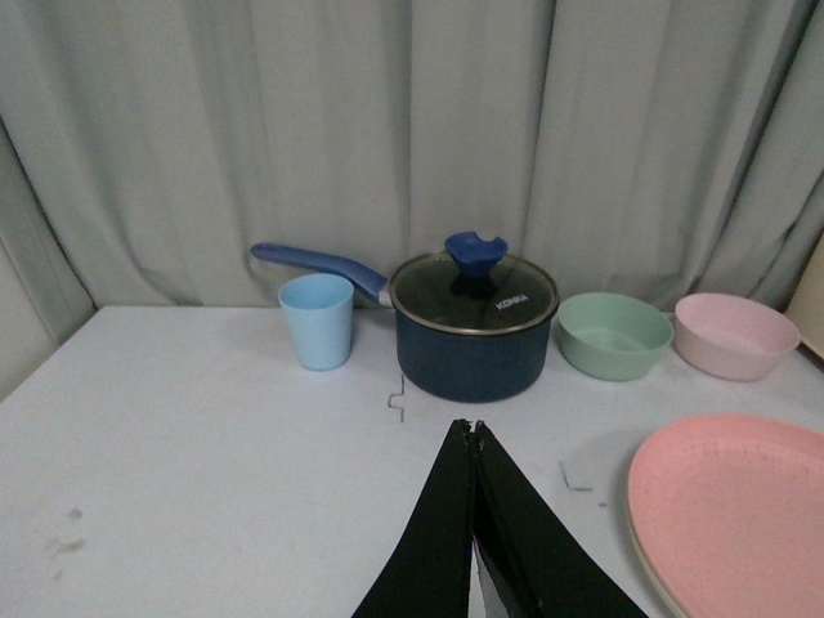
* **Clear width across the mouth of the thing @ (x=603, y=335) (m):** 0.107 meters
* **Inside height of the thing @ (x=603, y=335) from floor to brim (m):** 0.042 meters
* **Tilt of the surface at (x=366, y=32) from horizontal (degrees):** 88°
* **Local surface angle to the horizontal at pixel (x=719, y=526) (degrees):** 2°
